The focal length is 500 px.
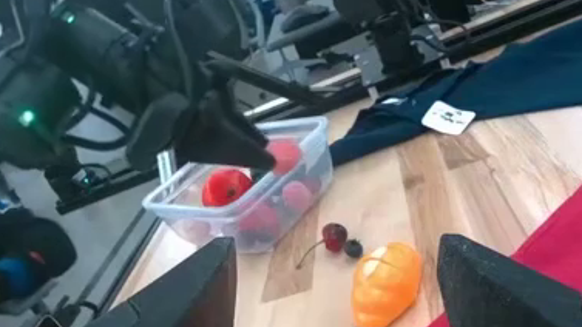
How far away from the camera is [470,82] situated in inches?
23.49

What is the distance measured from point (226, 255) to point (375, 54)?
745 mm

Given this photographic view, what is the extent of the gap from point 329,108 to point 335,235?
362mm

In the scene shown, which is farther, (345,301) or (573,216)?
(345,301)

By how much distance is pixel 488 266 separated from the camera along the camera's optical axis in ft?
0.286

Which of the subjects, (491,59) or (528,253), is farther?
(491,59)

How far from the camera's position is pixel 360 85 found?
740 mm

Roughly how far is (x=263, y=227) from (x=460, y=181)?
0.185 meters

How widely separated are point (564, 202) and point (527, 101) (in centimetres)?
19.1

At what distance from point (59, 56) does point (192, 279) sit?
34.2cm

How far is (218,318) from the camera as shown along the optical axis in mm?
88

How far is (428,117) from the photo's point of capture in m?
0.555

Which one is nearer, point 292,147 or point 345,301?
point 345,301

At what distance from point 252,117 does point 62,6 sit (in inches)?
17.76

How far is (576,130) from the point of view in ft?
1.416

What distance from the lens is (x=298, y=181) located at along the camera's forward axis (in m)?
0.507

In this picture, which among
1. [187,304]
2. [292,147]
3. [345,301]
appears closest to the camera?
[187,304]

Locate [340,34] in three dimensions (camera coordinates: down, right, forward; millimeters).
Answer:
(-278, 107, 1094)

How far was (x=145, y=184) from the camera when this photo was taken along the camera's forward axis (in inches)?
32.85

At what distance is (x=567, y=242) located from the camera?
316 millimetres

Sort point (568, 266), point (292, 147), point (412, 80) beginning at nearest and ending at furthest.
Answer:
point (568, 266)
point (292, 147)
point (412, 80)

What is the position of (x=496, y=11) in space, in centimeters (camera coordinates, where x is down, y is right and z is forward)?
(-22.8, 30.8, 75.6)

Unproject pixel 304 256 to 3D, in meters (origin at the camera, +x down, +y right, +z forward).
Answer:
(0.082, 0.012, 0.443)
